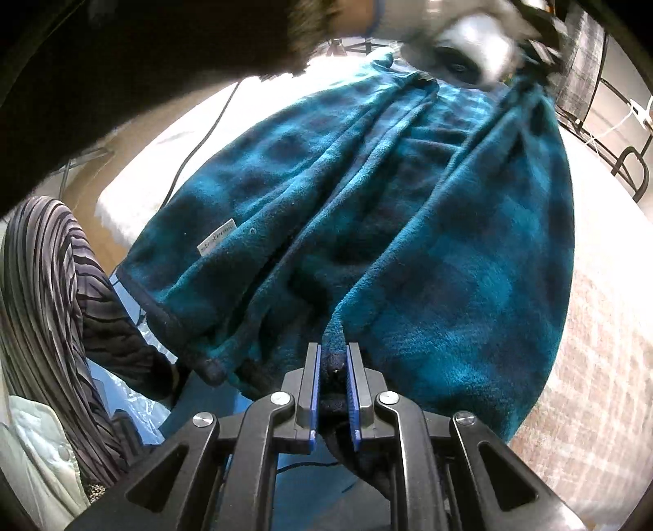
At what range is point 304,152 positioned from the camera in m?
0.20

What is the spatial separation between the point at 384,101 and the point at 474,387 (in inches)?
12.16

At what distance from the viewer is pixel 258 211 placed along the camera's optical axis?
0.16 metres

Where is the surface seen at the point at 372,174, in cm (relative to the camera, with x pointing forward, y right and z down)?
(18.2, 3.4, -8.5)

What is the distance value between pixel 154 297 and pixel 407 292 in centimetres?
14.8

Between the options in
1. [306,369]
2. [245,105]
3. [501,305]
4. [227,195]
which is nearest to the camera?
[306,369]

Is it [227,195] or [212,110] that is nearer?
[227,195]

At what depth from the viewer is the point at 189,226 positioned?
164mm

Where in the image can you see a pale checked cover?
(592,347)

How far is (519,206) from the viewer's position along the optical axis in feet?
0.48

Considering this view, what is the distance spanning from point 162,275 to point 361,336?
0.430 ft

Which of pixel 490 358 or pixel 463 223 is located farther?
pixel 463 223

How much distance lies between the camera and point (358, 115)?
223 millimetres

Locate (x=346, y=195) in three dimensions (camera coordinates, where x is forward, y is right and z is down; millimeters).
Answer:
(168, 13, -61)

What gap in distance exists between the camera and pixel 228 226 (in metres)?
0.16

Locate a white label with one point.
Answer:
[216,242]

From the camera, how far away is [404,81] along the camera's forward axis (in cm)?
26.2

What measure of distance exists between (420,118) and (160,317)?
0.31 m

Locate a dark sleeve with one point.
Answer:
(123, 61)

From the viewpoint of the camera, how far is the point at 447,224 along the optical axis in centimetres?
14.1
